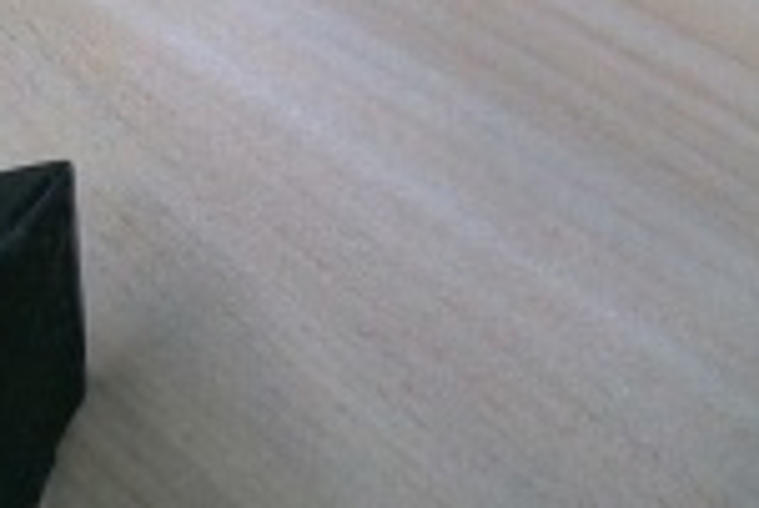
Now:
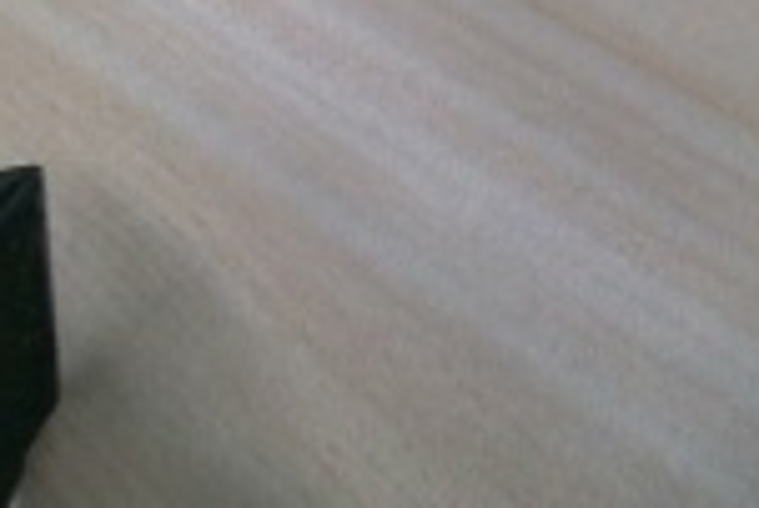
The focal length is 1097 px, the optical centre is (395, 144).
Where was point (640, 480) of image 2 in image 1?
[403, 228]
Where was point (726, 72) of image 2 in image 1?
out of view
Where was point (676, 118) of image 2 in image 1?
out of view
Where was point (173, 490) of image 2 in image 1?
out of view
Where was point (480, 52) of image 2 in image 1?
out of view
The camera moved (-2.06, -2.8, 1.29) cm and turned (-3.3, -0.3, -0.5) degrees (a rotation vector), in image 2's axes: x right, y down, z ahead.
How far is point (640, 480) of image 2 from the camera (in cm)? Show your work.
Same point in image 1: (403, 228)
Lens distortion: small
With the camera's turn undone = (403, 228) rotated by (3.3, 0.3, 0.5) degrees = (408, 165)
Parallax in y = 165 − 480 = -315 px
Pixels from centre = 165 − 144 = 21 px
Depth = (focal length × move down − pixels from centre × move ahead) / parallax = (1097 × (-2.8) − 21 × 1.29) / (-315) = (-3071.6 − 27.09) / (-315) = -3098.69 / (-315) = 9.8 cm
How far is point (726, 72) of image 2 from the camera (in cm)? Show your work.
Same point in image 1: out of view, so can't triangulate
Depth ≈ 11.6 cm
